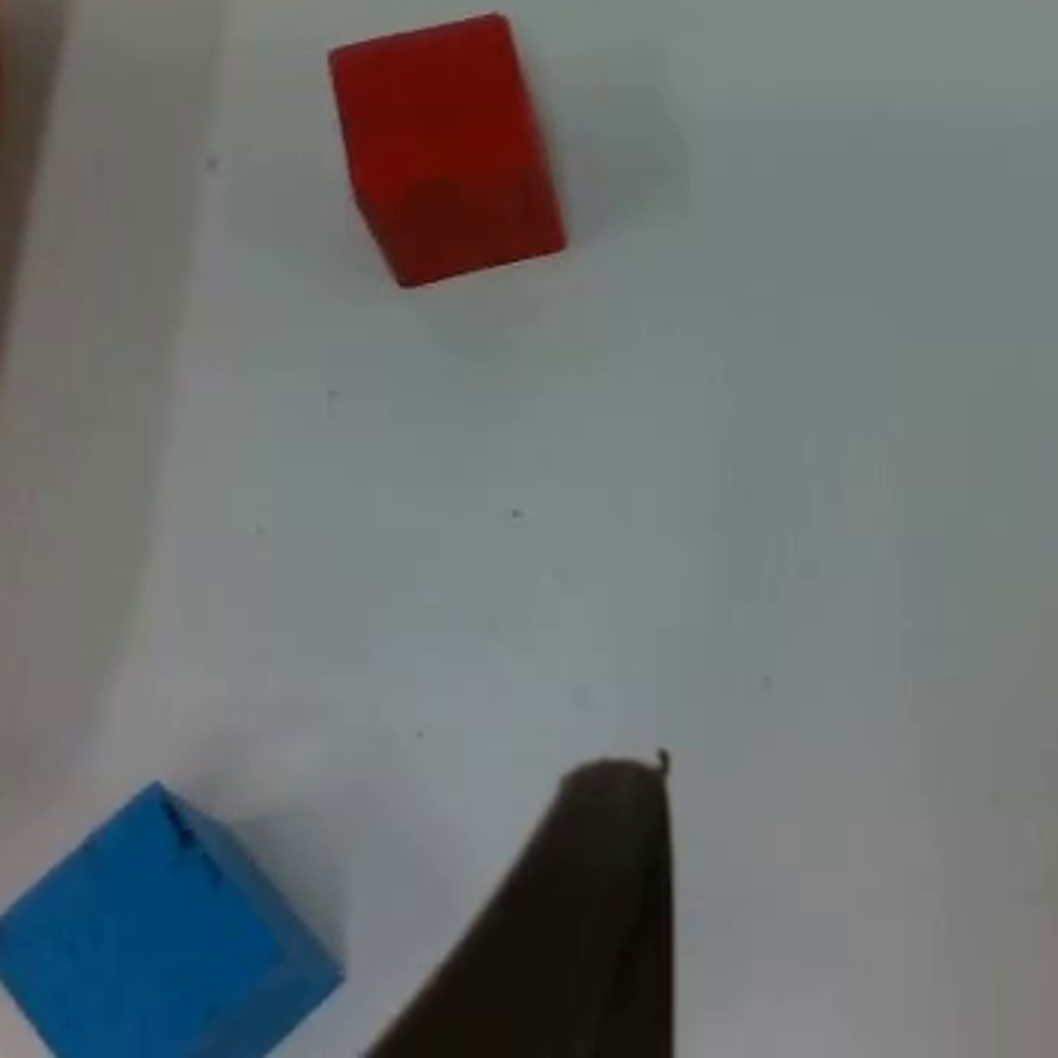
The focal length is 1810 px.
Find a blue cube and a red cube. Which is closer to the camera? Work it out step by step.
Blue cube: pixel (165, 940), depth ≈ 38.4 cm
Red cube: pixel (445, 150), depth ≈ 46.2 cm
Comparison: 38.4 < 46.2
Closer to the camera: blue cube
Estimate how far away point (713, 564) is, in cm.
46.3
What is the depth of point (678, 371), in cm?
48.8
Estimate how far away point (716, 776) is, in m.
0.439
